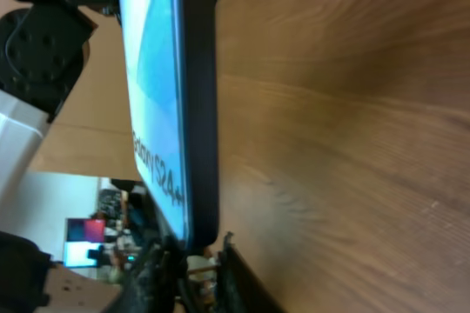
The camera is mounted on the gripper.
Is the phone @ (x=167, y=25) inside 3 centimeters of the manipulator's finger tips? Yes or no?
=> no
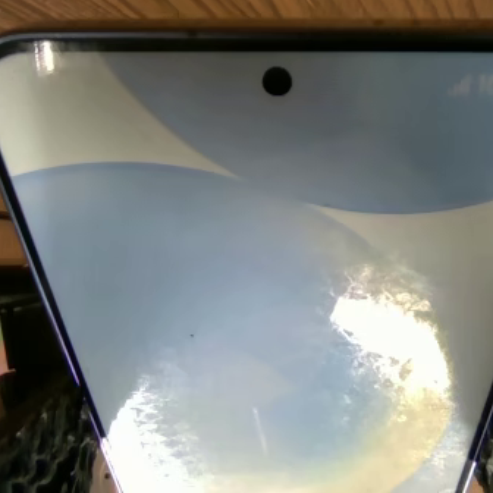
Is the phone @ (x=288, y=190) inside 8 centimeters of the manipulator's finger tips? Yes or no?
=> yes
